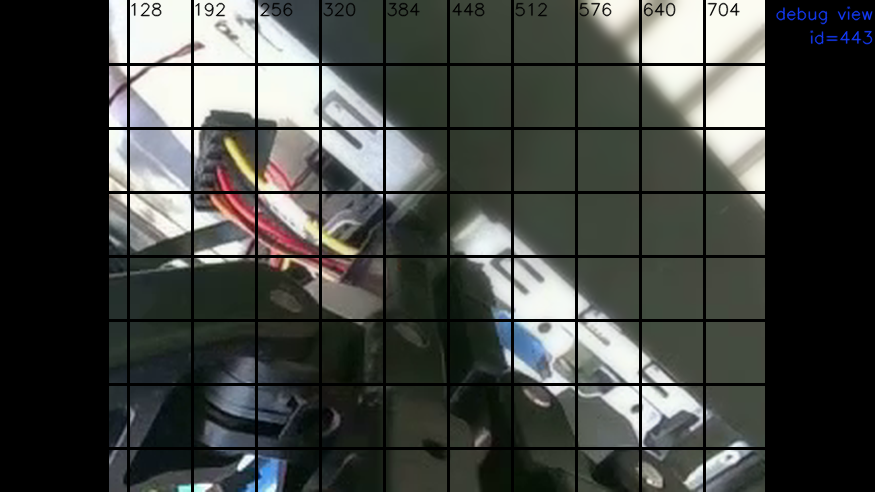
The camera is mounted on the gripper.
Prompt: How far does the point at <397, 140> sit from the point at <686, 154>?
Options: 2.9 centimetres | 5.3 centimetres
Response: 5.3 centimetres

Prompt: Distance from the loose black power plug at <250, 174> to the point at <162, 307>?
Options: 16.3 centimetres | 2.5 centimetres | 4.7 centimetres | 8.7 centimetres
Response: 8.7 centimetres

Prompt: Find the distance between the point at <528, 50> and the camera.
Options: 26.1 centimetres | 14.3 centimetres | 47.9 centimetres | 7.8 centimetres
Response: 14.3 centimetres

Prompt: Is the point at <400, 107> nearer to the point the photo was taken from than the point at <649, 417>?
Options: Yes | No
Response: Yes

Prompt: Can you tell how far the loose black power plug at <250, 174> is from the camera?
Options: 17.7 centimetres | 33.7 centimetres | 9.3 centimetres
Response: 17.7 centimetres

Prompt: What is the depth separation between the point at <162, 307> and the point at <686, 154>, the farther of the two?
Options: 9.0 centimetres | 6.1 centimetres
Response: 6.1 centimetres

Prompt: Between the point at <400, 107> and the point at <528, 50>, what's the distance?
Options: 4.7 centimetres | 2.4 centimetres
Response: 2.4 centimetres

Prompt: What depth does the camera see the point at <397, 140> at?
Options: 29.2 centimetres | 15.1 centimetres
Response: 15.1 centimetres

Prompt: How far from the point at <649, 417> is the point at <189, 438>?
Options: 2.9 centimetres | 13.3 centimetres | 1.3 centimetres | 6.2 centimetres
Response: 13.3 centimetres

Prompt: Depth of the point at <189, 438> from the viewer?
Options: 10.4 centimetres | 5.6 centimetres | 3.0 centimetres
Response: 10.4 centimetres

